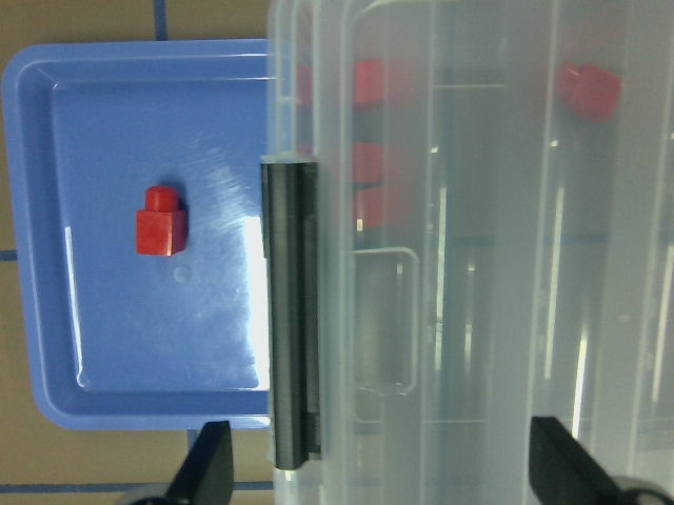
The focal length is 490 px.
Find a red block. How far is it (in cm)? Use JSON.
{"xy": [160, 221], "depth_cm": 40.3}
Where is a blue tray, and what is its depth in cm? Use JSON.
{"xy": [143, 342], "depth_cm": 45.2}
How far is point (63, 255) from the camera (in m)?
0.44
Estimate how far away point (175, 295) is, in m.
0.44
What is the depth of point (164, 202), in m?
0.41
